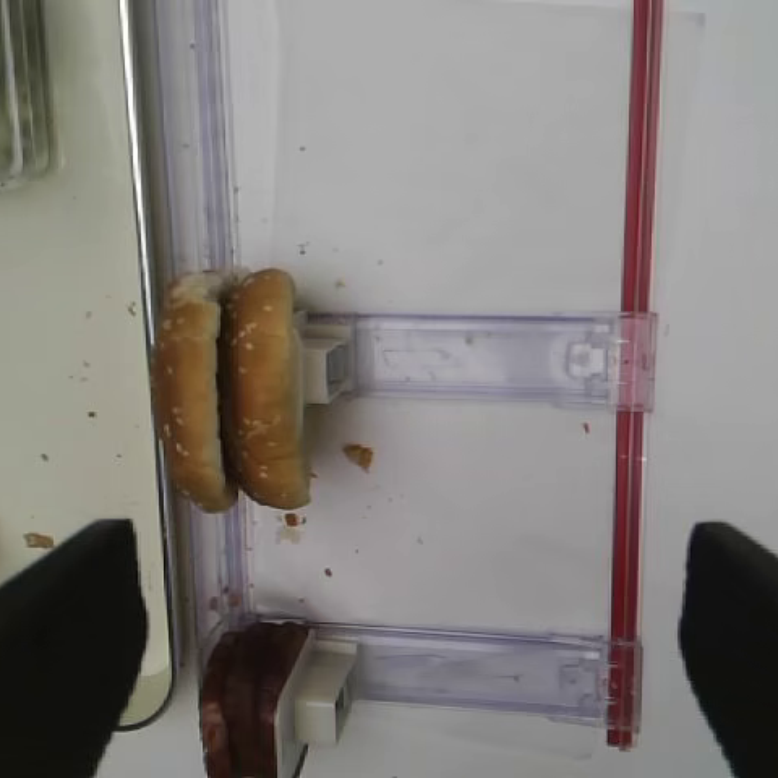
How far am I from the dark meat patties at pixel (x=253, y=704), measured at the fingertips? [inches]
Roughly 8 in
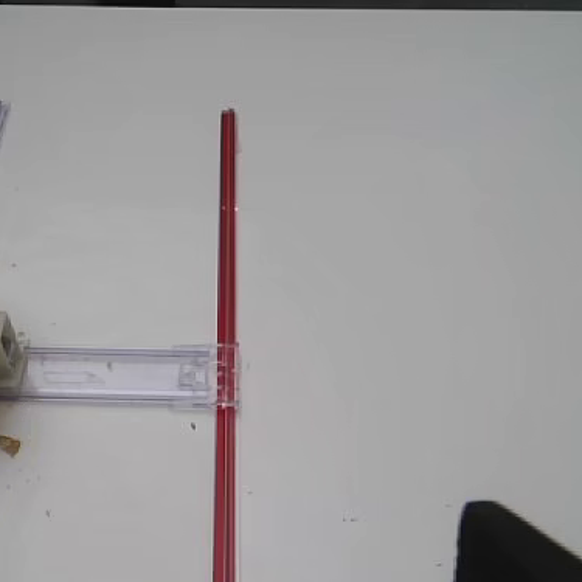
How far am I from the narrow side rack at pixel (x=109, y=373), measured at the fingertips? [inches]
Roughly 12 in
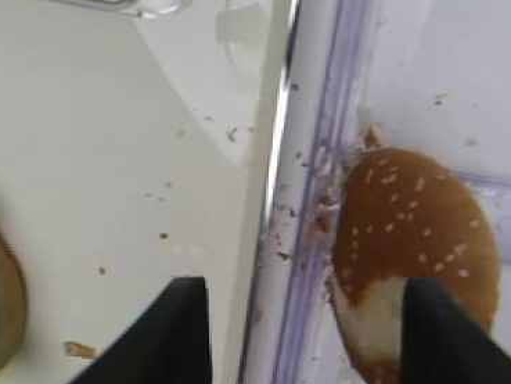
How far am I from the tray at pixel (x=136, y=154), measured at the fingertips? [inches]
Roughly 6 in
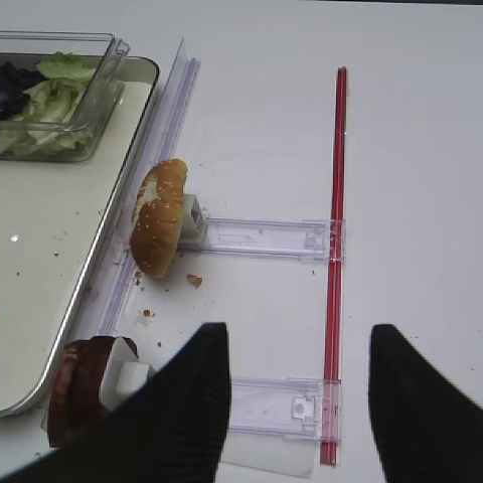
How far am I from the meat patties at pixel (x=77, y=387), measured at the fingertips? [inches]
Roughly 8 in
